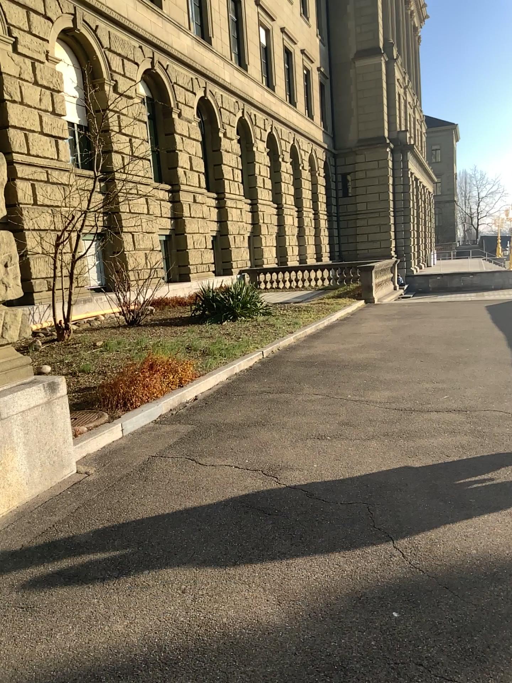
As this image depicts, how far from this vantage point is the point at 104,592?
2549 mm

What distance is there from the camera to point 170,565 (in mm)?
2734

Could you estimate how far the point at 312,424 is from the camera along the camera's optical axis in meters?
4.78

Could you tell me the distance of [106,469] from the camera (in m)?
3.97

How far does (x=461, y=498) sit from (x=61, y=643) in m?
2.25

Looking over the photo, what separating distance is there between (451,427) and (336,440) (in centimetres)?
94

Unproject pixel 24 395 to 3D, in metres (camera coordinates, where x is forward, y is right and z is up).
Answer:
(3.56, -1.45, -0.38)

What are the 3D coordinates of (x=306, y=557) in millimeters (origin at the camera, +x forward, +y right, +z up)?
(2752, 252, -1086)

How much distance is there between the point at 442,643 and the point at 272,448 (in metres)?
2.22

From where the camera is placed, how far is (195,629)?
2270mm

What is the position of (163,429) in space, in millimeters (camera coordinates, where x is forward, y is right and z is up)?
(4855, -791, -819)

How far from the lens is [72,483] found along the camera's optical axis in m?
3.77

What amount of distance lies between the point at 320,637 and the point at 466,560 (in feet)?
2.96

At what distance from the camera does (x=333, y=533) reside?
297cm

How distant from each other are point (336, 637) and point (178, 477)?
1.80 metres

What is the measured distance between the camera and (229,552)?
111 inches

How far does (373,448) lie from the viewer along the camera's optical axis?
417 cm
